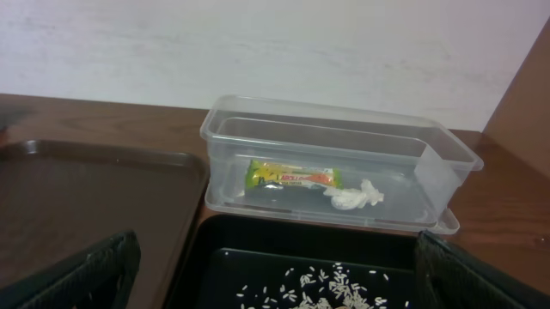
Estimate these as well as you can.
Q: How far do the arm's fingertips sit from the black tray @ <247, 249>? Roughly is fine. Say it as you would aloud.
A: Twenty-one centimetres.
